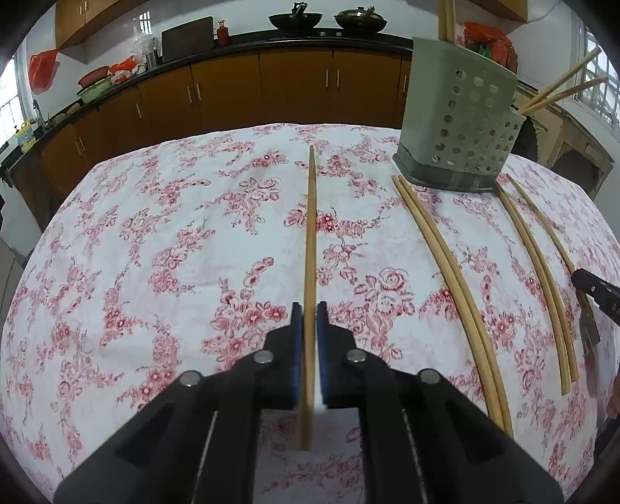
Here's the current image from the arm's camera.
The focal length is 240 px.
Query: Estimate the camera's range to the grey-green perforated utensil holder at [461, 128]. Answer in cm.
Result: roughly 16.0 centimeters
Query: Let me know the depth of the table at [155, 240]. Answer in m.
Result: roughly 0.169 meters
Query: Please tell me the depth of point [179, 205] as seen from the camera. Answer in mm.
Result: roughly 196 millimeters
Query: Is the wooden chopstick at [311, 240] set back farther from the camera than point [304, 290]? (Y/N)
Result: Y
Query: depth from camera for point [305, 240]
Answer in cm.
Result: roughly 16.8 centimeters
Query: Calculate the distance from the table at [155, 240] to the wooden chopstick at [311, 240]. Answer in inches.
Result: roughly 5.1 inches
